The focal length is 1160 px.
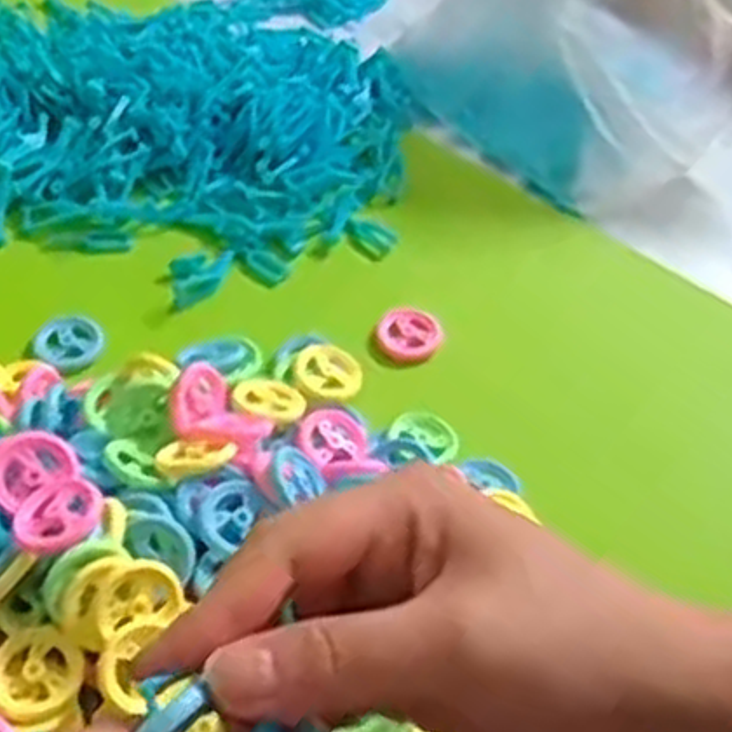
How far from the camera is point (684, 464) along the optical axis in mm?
688

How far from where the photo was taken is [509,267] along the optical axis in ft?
2.117

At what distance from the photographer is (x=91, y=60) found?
23.31 inches

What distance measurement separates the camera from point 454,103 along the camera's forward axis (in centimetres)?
62.1

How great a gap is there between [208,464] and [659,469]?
35.5 cm

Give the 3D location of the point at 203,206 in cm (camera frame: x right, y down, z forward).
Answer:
(-8.0, -7.9, 57.1)

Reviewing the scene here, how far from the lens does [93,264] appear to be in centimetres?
56.2

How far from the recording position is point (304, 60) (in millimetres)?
637

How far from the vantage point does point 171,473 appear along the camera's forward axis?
42.7 centimetres

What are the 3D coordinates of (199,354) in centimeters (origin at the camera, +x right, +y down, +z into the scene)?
(-7.0, -0.6, 50.0)

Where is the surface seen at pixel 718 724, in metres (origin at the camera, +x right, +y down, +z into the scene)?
(0.097, 0.097, 0.324)

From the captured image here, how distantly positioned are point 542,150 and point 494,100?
0.130 feet

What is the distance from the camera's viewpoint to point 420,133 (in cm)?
63.6

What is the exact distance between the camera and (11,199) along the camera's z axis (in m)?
0.561

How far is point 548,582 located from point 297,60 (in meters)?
0.406

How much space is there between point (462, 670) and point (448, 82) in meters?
0.405

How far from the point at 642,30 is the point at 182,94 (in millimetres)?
260
